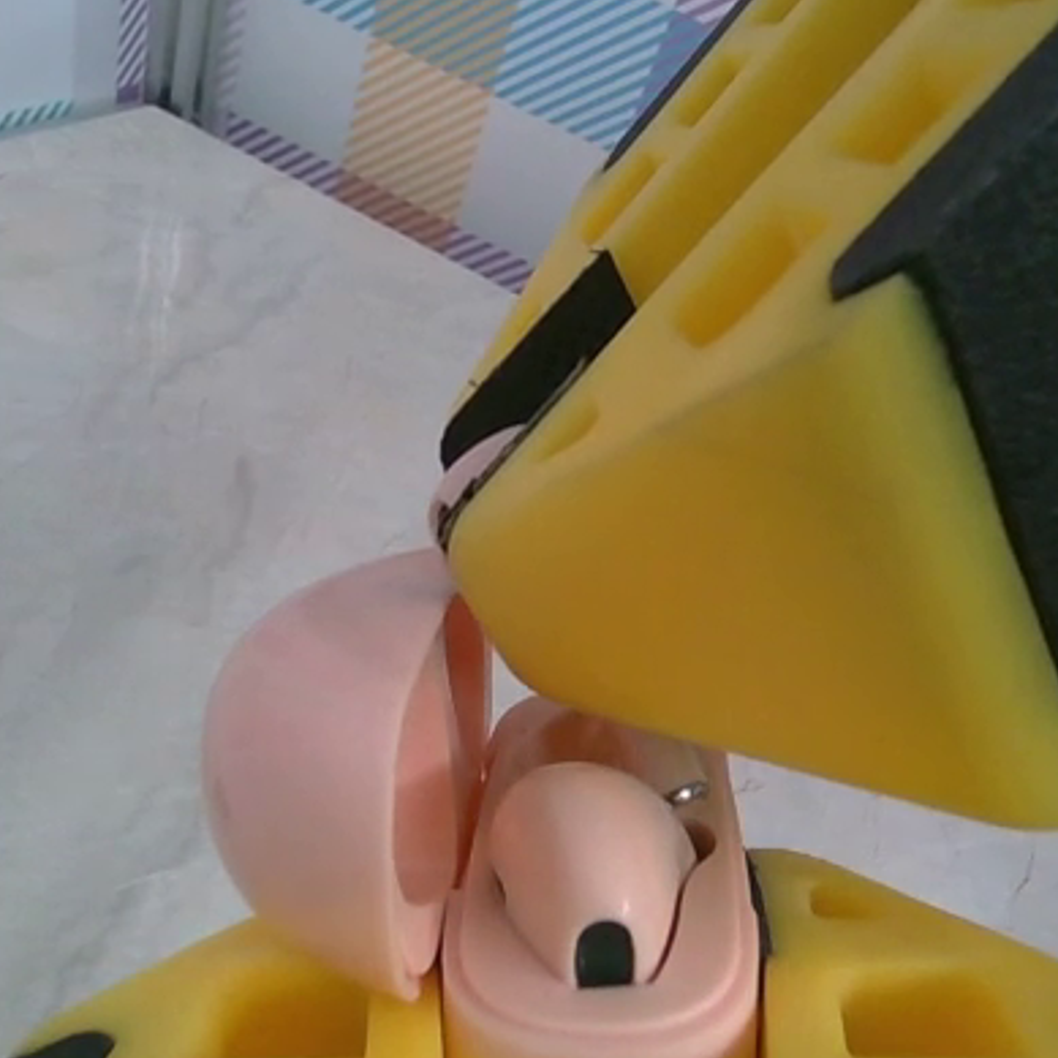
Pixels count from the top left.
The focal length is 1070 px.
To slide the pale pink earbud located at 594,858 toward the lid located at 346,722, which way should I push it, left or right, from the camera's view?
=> left
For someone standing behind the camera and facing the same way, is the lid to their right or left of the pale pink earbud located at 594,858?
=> left
